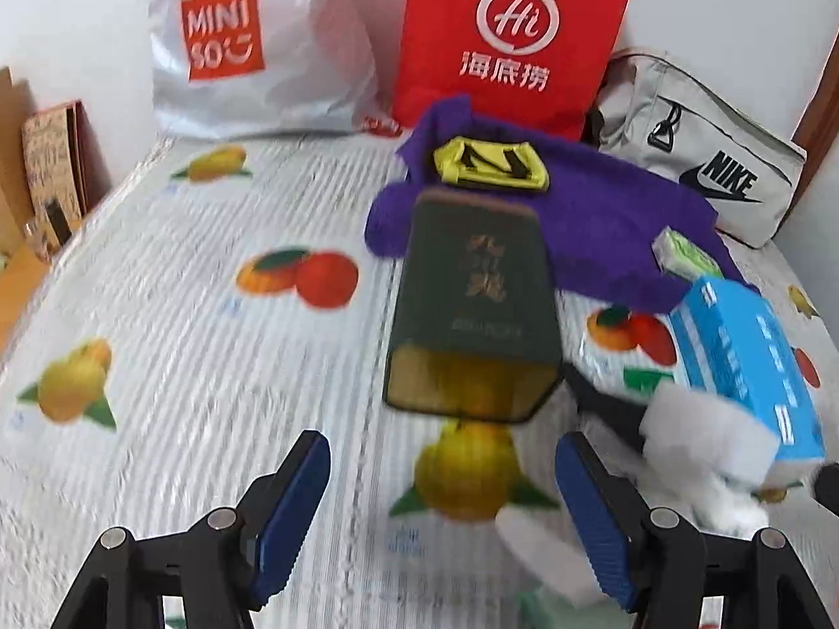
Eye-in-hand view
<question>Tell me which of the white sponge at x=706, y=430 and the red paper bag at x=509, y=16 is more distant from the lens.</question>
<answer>the red paper bag</answer>
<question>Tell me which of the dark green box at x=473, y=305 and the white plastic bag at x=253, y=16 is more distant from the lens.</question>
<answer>the white plastic bag</answer>
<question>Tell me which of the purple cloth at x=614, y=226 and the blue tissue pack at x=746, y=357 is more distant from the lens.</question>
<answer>the purple cloth</answer>
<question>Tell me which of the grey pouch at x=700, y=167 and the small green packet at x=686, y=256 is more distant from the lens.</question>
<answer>the grey pouch</answer>
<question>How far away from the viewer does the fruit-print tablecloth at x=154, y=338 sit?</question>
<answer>around 20.3 centimeters</answer>
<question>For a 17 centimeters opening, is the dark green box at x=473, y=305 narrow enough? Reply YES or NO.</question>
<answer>YES</answer>
